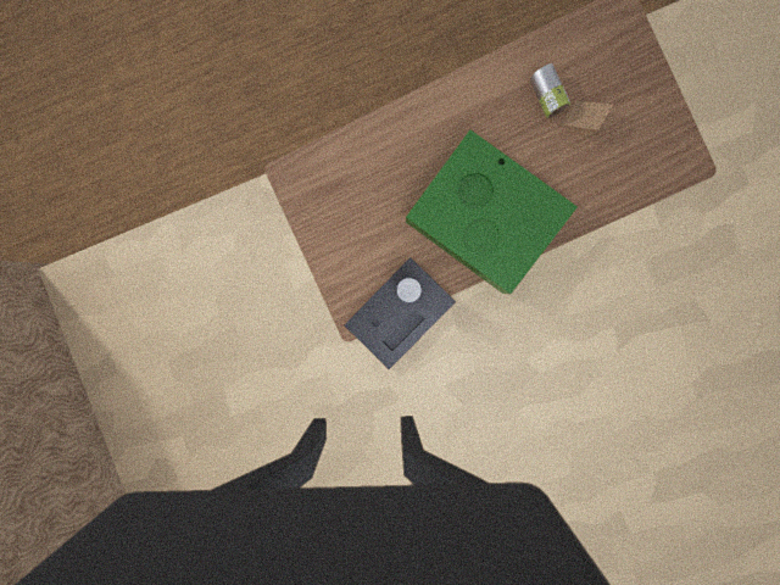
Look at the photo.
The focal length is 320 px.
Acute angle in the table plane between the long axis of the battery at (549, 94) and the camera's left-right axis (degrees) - 66 deg
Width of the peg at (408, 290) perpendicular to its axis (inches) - 1.2 inches
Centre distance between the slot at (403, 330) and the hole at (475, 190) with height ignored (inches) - 8.8 inches
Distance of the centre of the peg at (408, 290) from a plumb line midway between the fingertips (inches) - 2.4 inches
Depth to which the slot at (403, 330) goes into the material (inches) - 0.4 inches
